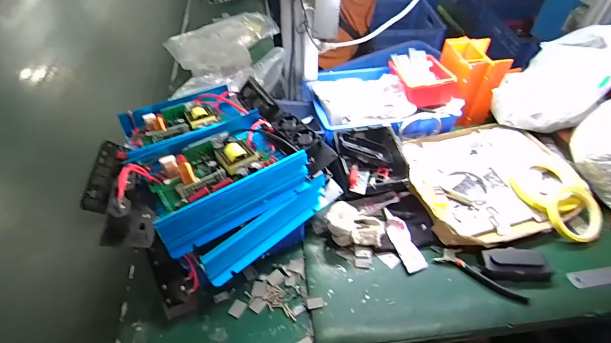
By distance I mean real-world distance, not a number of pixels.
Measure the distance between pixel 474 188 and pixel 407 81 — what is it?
0.280 meters

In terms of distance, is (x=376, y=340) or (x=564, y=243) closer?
(x=376, y=340)

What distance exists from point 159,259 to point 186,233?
9.6 cm

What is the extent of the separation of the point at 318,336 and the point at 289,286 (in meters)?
0.090

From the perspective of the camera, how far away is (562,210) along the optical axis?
606 millimetres

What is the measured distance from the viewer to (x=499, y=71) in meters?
0.697

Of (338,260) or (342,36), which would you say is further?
(342,36)

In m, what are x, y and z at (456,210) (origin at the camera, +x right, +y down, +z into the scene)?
(0.262, 0.067, 0.618)

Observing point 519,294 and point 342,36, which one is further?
point 342,36

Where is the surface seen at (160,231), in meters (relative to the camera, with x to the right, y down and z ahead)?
(-0.172, 0.071, 0.424)

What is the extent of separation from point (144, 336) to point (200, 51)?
0.657m

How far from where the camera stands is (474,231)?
59.2 centimetres

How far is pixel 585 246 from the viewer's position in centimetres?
59.0

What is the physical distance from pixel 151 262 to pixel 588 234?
0.694 metres

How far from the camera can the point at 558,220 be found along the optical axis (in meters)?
0.583

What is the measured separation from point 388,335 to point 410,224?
0.643ft

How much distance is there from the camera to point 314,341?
50.0cm

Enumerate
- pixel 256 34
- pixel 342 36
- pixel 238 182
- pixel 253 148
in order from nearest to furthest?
pixel 238 182 < pixel 253 148 < pixel 256 34 < pixel 342 36

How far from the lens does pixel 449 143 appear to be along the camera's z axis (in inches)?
29.28

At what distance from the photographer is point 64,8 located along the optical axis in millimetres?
2110

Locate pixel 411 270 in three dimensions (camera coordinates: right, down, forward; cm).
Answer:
(17.0, 15.9, 57.2)

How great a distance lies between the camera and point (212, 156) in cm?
52.7

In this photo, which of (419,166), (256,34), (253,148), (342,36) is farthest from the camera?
(342,36)
